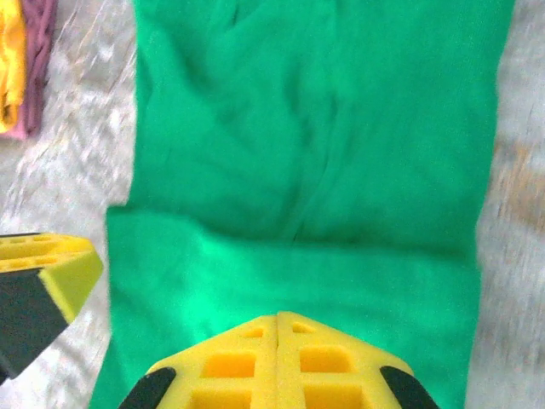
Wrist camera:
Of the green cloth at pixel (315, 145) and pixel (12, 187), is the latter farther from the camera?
Yes.
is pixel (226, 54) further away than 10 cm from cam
Yes.
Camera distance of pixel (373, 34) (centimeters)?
Close to 15.1 cm.
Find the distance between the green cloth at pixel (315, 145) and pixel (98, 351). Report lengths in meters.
I get 0.246 m.
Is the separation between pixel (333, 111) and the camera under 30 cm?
Yes.
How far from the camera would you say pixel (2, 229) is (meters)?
I'd estimate 0.412 m.
